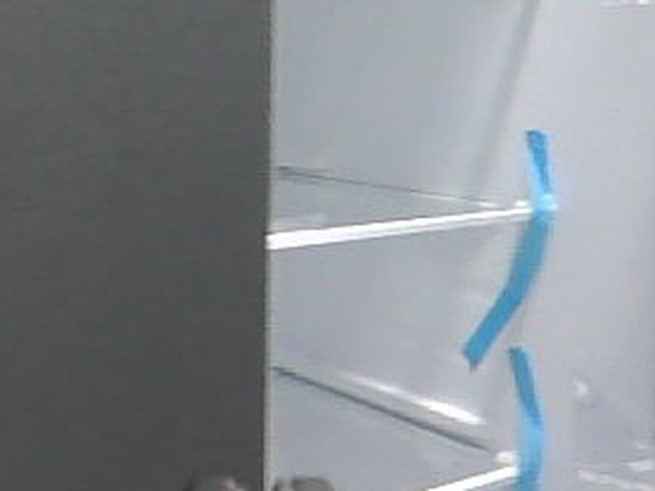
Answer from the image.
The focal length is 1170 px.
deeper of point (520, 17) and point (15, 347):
point (520, 17)
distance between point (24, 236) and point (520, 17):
66 cm
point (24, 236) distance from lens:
11 cm
